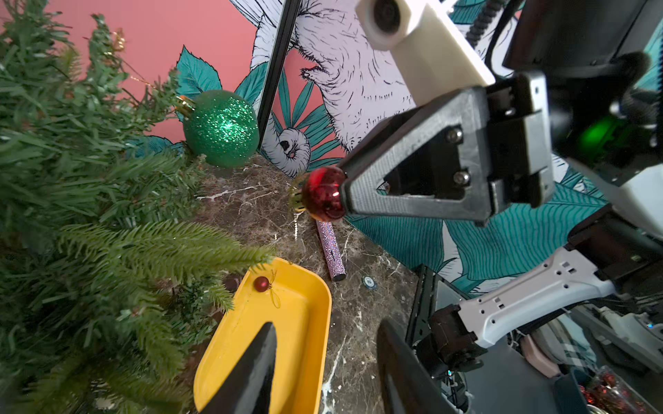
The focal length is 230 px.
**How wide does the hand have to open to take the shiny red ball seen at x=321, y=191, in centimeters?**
1.7 centimeters

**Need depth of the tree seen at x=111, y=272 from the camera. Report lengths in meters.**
0.128 meters

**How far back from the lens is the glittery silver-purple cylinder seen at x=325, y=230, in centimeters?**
62.6 centimeters

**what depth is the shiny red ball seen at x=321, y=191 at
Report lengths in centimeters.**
10.4 centimeters

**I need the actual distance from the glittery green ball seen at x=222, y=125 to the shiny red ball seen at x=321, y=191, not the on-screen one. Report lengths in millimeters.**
110 millimeters

